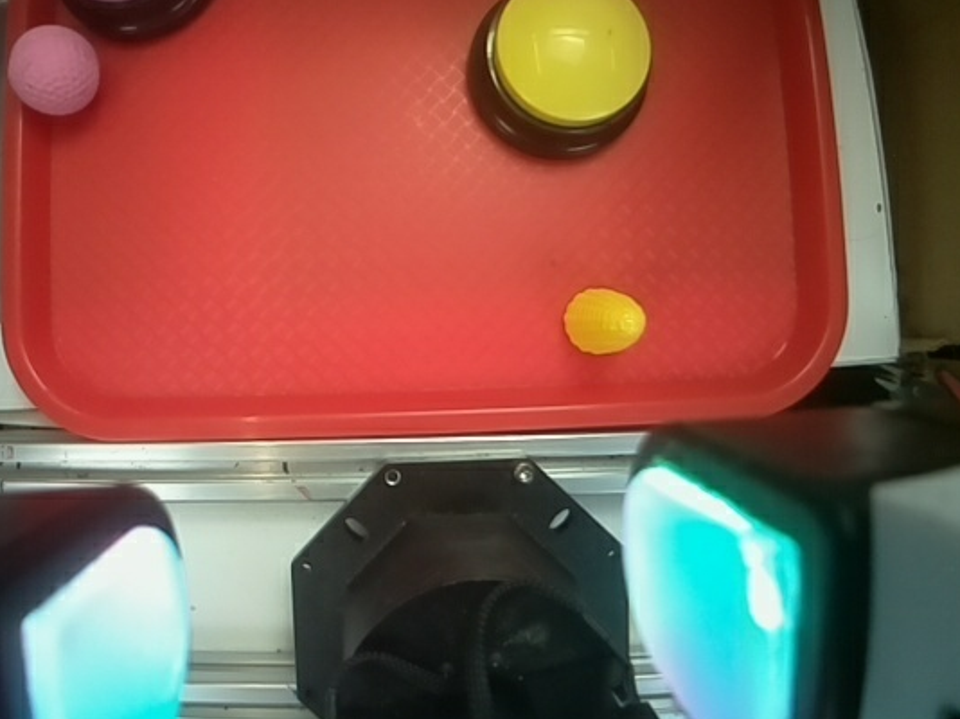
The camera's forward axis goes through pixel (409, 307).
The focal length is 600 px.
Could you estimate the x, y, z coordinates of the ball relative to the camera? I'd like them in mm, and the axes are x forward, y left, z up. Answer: (260, 164, 109)
